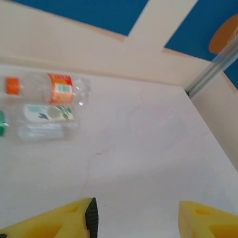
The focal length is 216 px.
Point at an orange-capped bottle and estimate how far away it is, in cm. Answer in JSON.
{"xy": [52, 88], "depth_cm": 39.6}
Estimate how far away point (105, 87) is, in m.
0.56
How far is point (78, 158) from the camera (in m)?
0.40
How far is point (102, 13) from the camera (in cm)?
43.7
